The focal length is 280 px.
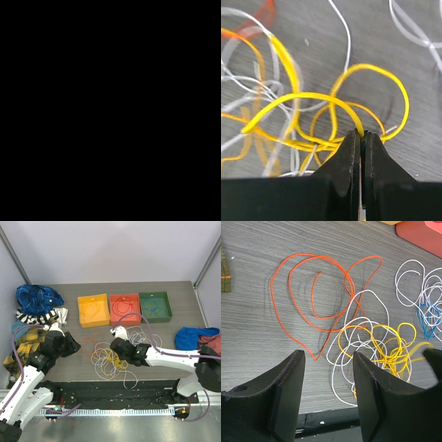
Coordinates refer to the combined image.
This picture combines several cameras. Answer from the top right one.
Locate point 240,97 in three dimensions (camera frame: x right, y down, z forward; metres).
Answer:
(-0.072, -0.010, 0.233)

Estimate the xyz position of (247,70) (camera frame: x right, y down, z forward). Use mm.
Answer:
(-66, -32, 230)

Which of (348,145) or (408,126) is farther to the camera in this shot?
(408,126)

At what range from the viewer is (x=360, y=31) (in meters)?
0.219

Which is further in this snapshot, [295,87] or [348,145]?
[295,87]

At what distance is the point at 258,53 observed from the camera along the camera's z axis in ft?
0.746

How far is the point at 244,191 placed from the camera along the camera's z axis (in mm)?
36

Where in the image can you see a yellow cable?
(320, 108)

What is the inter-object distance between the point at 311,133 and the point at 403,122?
7.5 cm

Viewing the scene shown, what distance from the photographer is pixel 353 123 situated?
0.744ft

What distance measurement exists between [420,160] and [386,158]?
0.448 ft

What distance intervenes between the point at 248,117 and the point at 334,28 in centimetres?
10.0

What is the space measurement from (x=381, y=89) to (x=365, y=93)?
0.047 ft

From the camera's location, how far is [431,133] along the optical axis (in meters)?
0.222

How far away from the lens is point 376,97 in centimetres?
22.3

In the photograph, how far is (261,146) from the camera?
9.27 inches

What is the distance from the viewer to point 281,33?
22.4 centimetres

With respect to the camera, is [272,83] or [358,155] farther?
[272,83]
